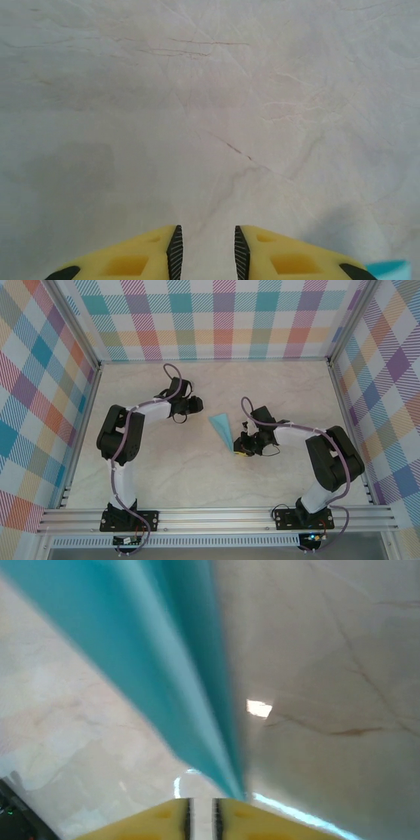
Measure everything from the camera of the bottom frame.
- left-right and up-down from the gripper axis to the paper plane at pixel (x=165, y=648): Left 1.3 cm, then up 4.4 cm.
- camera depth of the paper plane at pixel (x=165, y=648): 10.3 cm.
